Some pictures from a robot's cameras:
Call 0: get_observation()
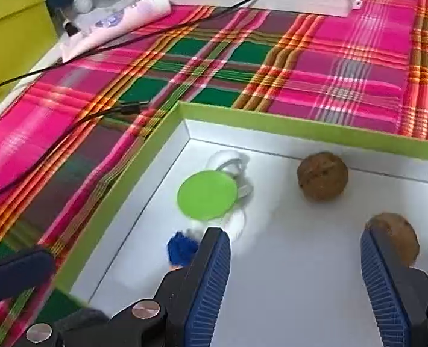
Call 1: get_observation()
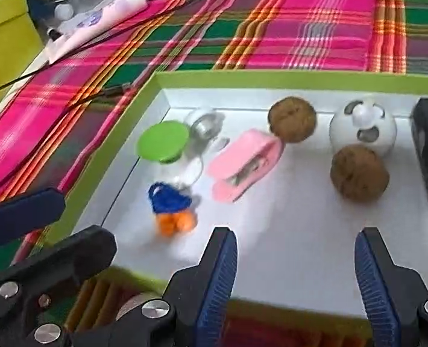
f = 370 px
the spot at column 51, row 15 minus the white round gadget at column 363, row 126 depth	0.35 m
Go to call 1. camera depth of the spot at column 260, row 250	0.19 m
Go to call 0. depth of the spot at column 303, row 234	0.20 m
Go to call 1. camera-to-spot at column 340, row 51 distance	0.28 m
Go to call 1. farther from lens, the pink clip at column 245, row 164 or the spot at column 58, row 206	The pink clip at column 245, row 164
